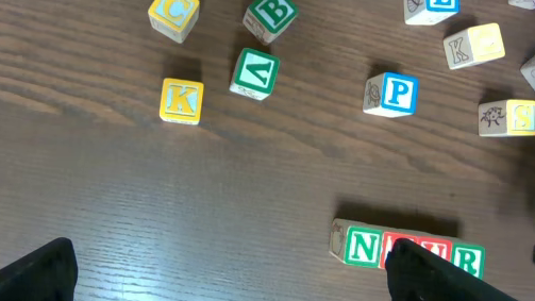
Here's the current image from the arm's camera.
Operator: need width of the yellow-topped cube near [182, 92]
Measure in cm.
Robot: 3 cm
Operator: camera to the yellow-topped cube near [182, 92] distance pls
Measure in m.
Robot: 0.26 m
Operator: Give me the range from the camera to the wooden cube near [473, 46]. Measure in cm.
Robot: 29 cm
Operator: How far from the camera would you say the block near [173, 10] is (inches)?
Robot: 10 in
